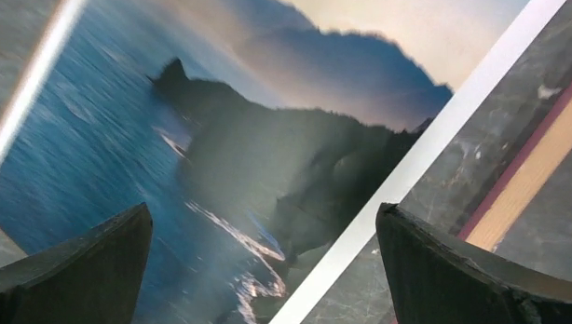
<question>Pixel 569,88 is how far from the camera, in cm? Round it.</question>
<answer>24</answer>
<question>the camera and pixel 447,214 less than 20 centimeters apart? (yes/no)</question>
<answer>no</answer>
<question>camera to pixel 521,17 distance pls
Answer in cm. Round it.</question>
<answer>24</answer>
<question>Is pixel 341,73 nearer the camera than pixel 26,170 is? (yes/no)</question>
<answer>yes</answer>
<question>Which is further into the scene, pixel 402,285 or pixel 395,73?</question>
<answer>pixel 395,73</answer>
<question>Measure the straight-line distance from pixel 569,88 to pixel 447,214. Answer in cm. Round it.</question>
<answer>10</answer>
